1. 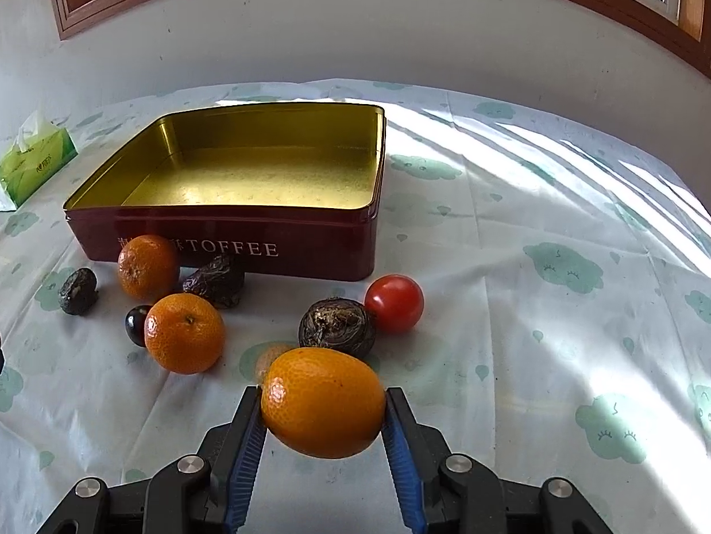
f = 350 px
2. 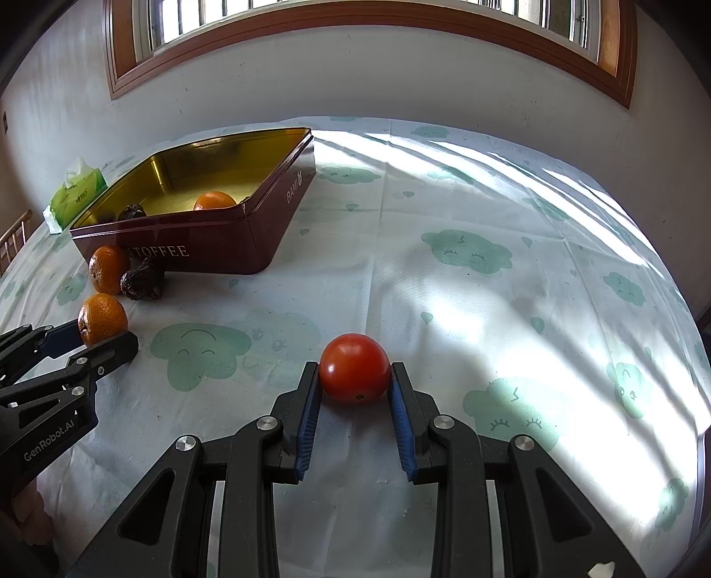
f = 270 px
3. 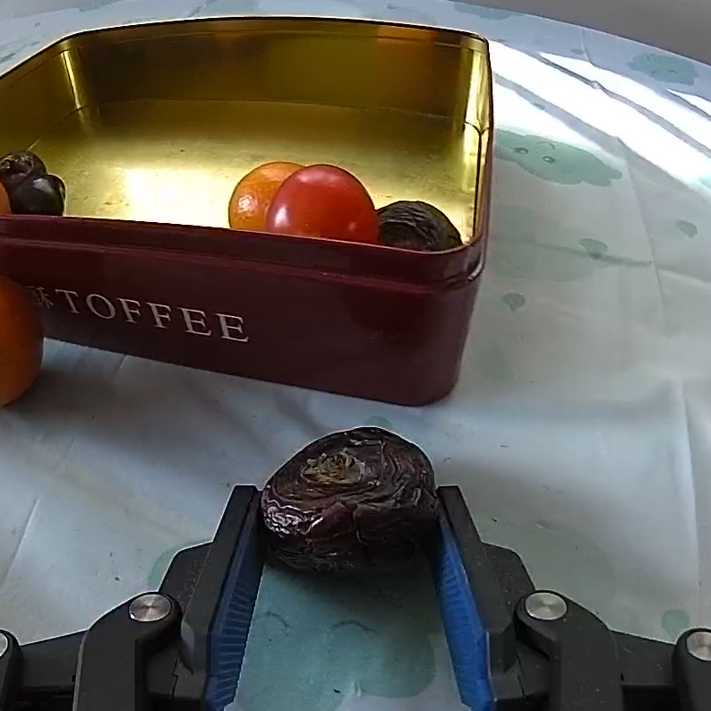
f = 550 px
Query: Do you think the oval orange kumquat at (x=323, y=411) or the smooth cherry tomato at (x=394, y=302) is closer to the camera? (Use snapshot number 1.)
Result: the oval orange kumquat
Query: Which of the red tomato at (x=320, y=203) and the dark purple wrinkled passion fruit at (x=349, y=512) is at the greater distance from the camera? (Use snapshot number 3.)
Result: the red tomato
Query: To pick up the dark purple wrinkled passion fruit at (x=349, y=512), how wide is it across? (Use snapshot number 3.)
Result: roughly 3.5 cm
